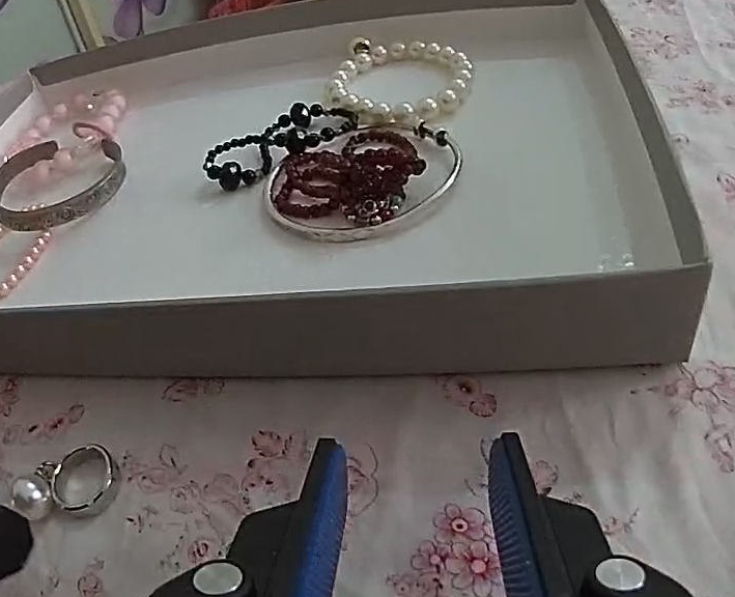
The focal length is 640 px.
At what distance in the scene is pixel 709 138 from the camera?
0.216m

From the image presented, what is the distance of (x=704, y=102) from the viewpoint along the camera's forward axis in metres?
0.234

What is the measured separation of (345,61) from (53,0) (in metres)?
1.448

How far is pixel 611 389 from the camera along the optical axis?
15.2cm

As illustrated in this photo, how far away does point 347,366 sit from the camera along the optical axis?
0.542ft

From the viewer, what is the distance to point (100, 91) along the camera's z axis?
335mm

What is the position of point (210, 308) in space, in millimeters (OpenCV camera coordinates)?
(-38, 2, 153)

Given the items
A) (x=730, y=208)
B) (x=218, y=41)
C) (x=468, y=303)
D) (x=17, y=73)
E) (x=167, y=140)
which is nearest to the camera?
(x=468, y=303)

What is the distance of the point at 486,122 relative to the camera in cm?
24.4

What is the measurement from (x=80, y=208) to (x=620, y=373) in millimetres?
220

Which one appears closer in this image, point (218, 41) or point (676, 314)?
point (676, 314)

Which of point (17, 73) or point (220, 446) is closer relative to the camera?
point (220, 446)

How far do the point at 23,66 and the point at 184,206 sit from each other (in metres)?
1.353

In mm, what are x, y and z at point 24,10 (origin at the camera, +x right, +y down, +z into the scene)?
(-819, -666, 1238)

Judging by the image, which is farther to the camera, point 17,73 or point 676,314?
point 17,73

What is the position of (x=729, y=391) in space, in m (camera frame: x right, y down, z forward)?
(0.091, 0.024, 0.143)

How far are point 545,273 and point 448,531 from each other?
0.083 metres

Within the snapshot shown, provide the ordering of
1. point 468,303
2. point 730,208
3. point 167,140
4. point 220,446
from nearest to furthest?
point 468,303
point 220,446
point 730,208
point 167,140

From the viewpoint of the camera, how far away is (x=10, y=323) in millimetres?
173

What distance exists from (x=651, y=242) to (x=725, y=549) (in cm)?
9.4

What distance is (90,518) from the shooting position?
0.511 feet

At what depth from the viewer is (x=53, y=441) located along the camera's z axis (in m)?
0.177
